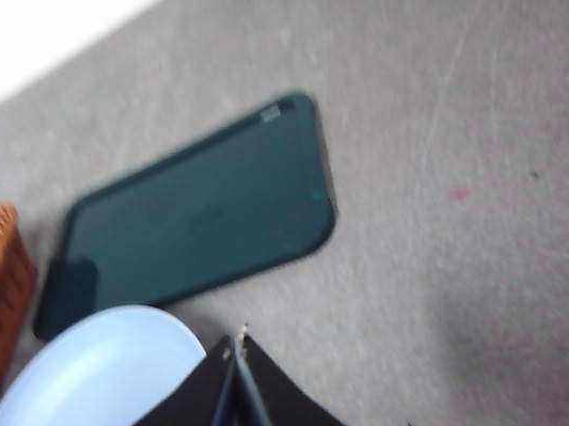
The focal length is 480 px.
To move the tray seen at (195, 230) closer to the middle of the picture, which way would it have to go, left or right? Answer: right
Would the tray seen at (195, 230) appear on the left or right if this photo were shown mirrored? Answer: right
